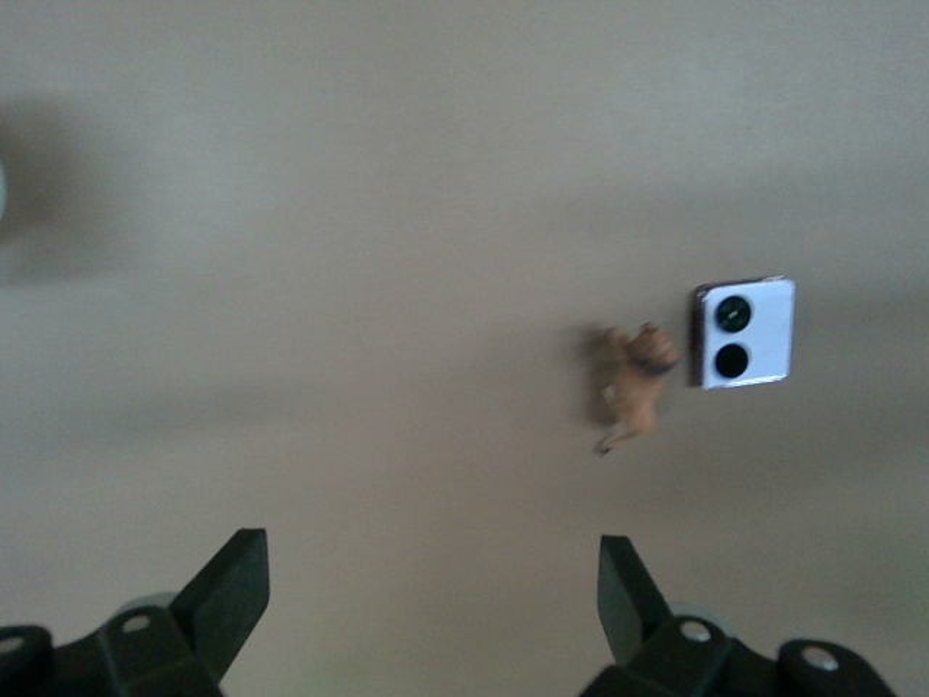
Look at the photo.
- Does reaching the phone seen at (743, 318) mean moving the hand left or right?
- right
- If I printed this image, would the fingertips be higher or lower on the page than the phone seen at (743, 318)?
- lower
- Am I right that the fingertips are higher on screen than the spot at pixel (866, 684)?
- yes
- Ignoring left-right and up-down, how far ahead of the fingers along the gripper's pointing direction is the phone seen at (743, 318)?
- approximately 0.300 metres
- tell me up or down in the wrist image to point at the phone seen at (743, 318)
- up
